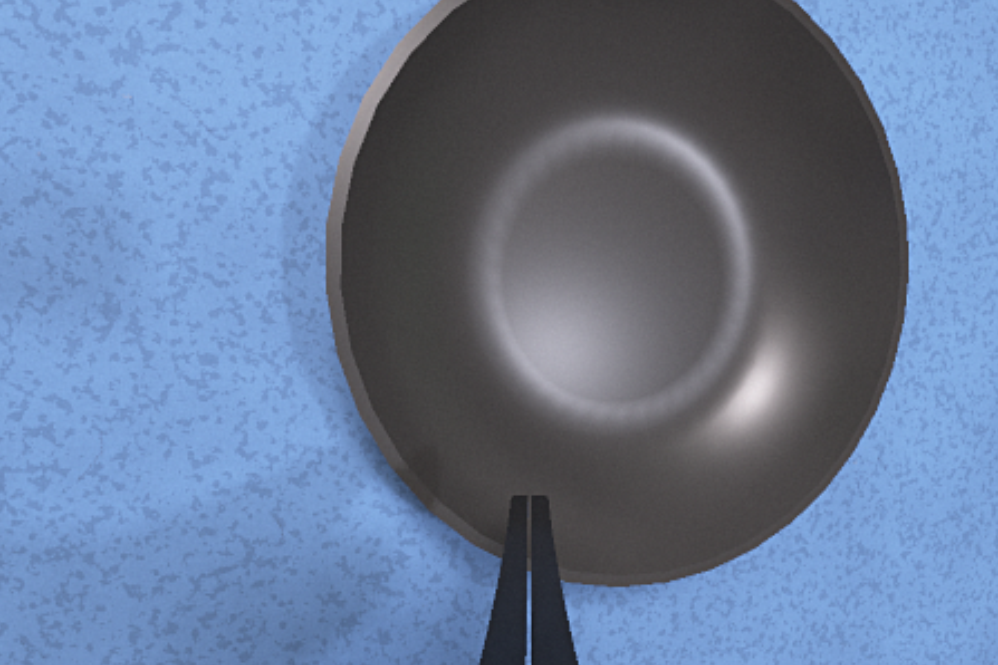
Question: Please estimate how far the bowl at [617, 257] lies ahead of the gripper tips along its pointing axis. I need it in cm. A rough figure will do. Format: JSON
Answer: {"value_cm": 8}

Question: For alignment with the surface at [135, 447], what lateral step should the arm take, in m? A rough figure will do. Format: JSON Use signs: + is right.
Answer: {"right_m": -0.09}

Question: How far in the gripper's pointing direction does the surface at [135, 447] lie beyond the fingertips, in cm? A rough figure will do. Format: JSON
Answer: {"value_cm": 3}

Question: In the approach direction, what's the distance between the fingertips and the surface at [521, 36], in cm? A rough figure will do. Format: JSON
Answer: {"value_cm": 8}

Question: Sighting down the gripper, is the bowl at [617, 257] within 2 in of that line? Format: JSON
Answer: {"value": true}

